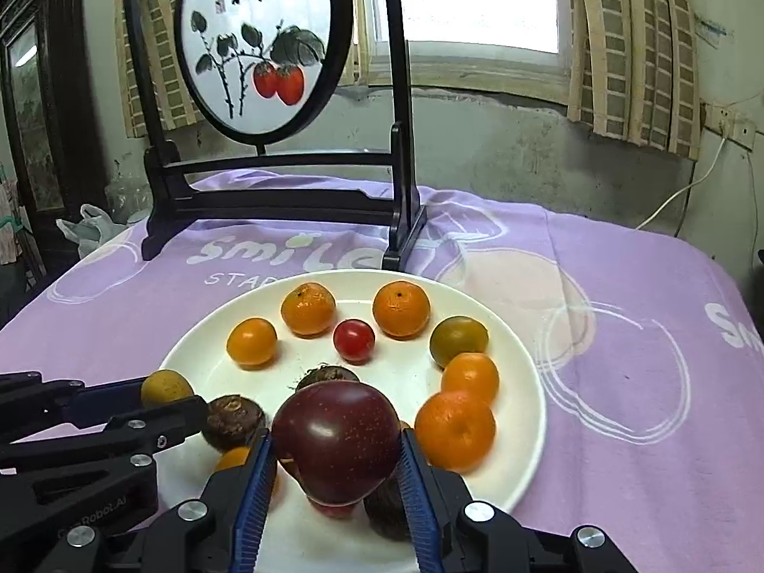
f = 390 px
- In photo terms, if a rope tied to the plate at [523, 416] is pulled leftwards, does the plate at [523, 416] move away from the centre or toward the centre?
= toward the centre
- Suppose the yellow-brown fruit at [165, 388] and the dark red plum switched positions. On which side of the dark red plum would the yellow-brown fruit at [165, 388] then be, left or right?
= right
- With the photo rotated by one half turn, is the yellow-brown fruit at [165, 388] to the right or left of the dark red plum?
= right
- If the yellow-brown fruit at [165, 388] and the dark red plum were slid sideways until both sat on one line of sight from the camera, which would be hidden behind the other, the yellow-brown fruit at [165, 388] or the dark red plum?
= the yellow-brown fruit
